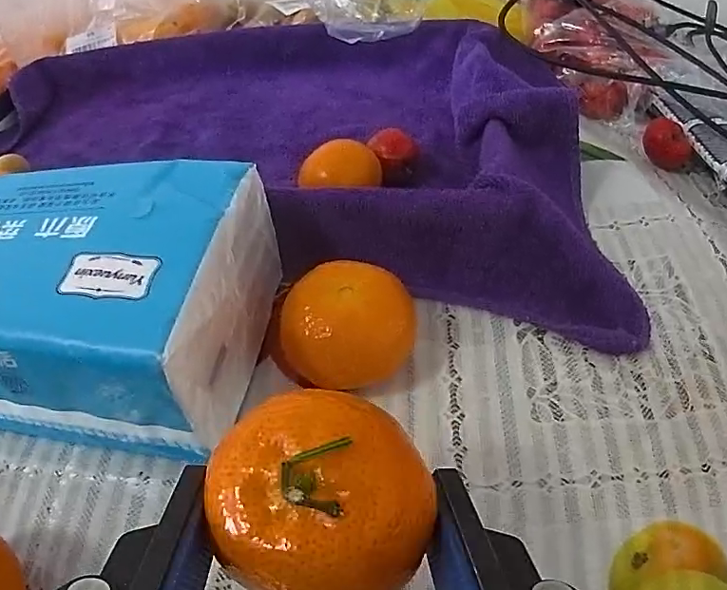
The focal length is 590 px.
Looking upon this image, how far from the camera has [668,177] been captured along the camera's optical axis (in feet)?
0.88

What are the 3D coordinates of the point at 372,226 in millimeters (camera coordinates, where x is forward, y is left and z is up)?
(200, -3, 23)

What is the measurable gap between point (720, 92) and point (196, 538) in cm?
33.3

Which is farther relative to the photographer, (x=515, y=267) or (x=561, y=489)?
(x=515, y=267)

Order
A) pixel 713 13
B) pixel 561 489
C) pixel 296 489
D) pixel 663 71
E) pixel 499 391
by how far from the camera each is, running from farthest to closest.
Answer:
pixel 713 13 > pixel 663 71 > pixel 499 391 > pixel 561 489 > pixel 296 489

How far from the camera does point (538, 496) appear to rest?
15.3 centimetres

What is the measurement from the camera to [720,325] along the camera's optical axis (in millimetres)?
193

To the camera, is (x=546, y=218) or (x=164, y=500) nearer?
(x=164, y=500)

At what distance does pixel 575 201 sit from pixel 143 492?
0.20 metres

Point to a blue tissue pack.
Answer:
(54,296)

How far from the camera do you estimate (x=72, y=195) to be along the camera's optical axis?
0.17m

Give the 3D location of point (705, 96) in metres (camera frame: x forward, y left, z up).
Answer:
(0.276, -0.193, 0.114)

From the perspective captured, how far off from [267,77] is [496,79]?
168 millimetres

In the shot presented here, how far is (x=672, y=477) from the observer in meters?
0.15

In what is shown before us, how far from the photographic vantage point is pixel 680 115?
27.8 centimetres

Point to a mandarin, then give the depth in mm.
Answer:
[320,503], 89 mm

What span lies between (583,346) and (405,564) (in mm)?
124

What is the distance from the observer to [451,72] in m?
0.34

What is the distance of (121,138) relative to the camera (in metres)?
0.32
